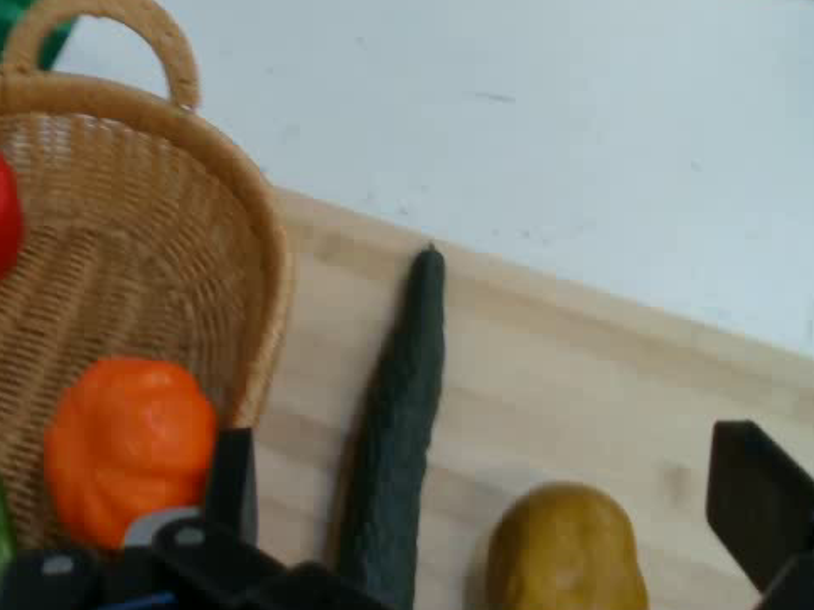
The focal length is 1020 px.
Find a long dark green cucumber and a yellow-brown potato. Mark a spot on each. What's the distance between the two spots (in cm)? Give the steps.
Long dark green cucumber: at (381, 511), depth: about 43.9 cm
Yellow-brown potato: at (562, 548), depth: about 41.3 cm
Offset across the image: about 7.0 cm
Depth offset = 43.9 - 41.3 = 2.6 cm
Total distance = sqrt(offset across the image^2 + depth offset^2) = sqrt(7.0^2 + 2.6^2) = 7.5 cm
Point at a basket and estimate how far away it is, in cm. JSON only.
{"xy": [157, 255], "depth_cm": 55.3}
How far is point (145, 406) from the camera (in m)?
0.42
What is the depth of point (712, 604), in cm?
45.3
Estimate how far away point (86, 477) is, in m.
0.42
